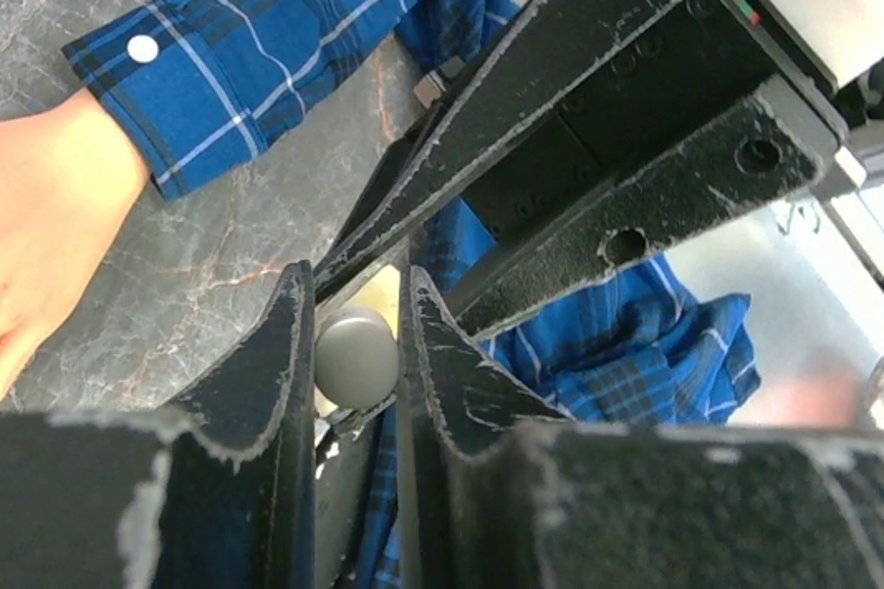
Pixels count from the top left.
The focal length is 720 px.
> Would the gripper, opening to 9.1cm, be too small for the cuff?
nope
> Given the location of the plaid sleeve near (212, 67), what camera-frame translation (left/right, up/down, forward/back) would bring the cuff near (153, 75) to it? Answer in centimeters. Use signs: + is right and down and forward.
[2.3, -0.6, 1.5]
